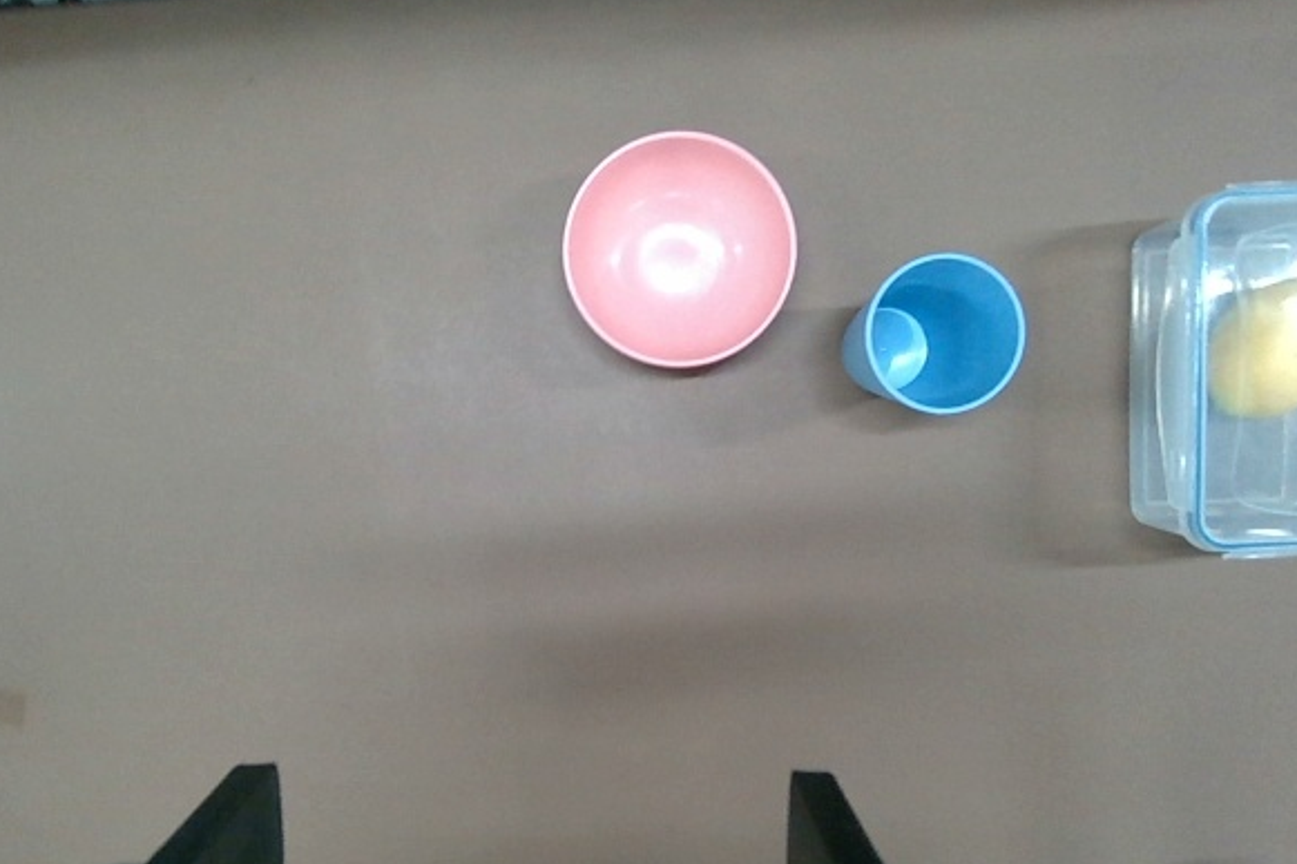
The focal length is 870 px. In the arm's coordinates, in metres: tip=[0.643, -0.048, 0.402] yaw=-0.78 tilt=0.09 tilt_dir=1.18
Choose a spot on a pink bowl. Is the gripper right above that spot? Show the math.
Pink bowl: at (679, 235)
Going straight down, the gripper lands at: (598, 544)
Offset right in the image: about 0.054 m
Offset up in the image: about 0.196 m
Image right, in the arm's axes = (cos(yaw), sin(yaw)) = (cos(-0.78), sin(-0.78)) = (0.711, -0.703)
Image up, in the arm's axes = (-sin(yaw), cos(yaw)) = (0.703, 0.711)
Move = offset right * image right + offset up * image up = 0.054 * (0.711, -0.703) + 0.196 * (0.703, 0.711) = (0.176, 0.101) m
Target = tip + move = (0.643, -0.048) + (0.176, 0.101) = (0.819, 0.053) m
Distance to move = sqrt(0.176^2 + 0.101^2) = 0.203 m
Lined up (within 0.02 m)? 0.203 >= 0.02, so no
